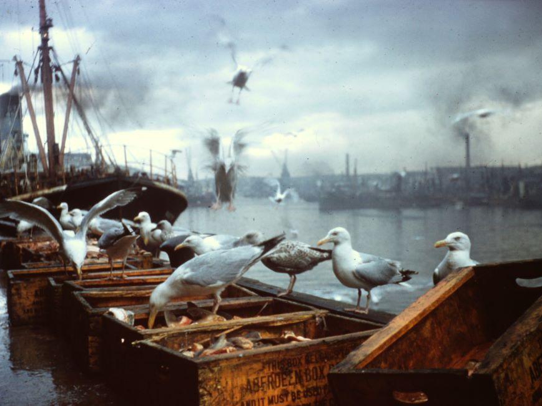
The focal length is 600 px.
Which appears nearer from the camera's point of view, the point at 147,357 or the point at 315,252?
the point at 147,357

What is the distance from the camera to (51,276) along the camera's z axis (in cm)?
631

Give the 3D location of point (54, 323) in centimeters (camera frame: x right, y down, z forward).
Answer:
(-189, 105, 526)

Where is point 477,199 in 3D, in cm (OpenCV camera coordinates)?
(1434, -22, 4119)

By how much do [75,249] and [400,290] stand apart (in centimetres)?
1925

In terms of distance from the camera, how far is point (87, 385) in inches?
145

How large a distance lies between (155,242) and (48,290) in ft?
14.6

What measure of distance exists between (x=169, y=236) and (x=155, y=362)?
21.8 feet

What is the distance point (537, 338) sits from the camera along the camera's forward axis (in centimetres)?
189

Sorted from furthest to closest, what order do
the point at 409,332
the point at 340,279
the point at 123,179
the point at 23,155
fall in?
the point at 23,155 > the point at 123,179 > the point at 340,279 > the point at 409,332

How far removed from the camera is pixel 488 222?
55.6 metres

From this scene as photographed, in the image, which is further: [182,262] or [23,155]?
[23,155]

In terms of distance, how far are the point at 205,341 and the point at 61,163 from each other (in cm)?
2917

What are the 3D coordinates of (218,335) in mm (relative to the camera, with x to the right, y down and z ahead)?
(-278, 710, 3196)

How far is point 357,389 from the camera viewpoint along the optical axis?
76.1 inches

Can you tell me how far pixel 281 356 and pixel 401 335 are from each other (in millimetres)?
540

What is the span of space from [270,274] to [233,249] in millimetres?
22830

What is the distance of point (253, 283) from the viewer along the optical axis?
6.11 metres

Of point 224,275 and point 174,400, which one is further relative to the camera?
point 224,275

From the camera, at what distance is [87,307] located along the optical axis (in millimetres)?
3869

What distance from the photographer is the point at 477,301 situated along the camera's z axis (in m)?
2.89

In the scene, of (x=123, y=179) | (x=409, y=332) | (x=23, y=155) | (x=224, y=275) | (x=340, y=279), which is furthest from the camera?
(x=23, y=155)

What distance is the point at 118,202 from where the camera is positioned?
6762 mm
